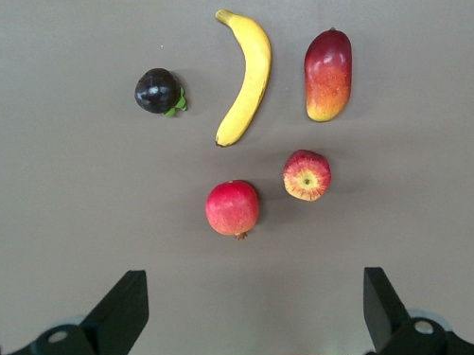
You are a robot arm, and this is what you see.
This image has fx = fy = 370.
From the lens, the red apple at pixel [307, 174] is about 49.9 centimetres away.
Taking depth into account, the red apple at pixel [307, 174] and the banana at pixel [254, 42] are 19.2 centimetres apart.
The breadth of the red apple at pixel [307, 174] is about 6.6 centimetres.
